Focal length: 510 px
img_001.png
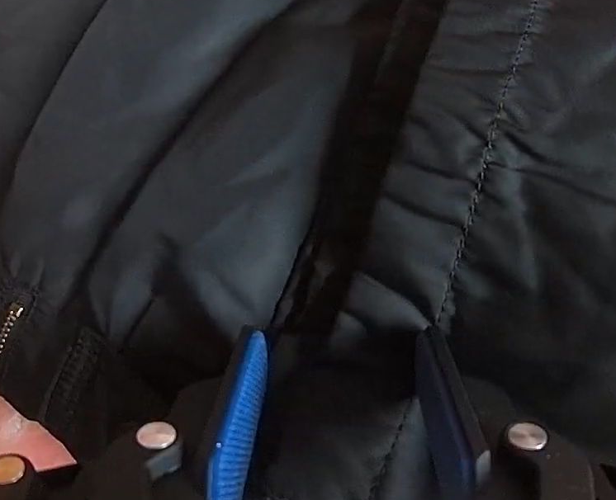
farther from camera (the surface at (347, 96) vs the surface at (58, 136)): the surface at (58, 136)
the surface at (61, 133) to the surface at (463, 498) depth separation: 100 millimeters
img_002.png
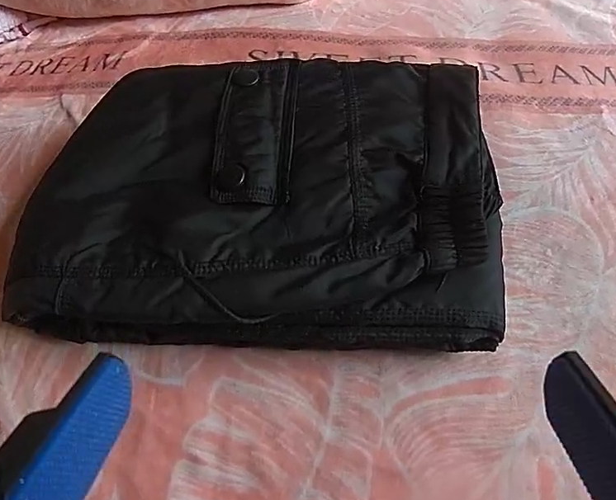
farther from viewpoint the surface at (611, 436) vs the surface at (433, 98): the surface at (433, 98)
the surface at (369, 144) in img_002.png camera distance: 307 millimeters
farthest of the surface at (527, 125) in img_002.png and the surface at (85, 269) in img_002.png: the surface at (527, 125) in img_002.png
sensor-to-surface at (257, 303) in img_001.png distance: 135 millimeters
